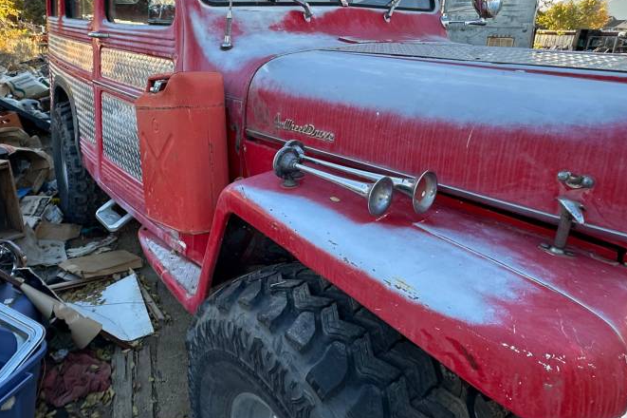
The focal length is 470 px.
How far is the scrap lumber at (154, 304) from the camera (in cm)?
312.2
